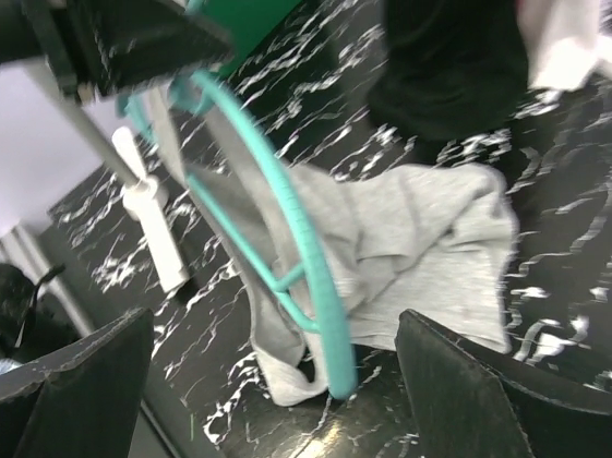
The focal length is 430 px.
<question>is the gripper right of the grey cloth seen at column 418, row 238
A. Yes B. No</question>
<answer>B</answer>
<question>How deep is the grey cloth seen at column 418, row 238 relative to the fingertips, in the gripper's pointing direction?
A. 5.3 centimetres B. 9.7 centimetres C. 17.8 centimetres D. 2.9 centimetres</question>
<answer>C</answer>
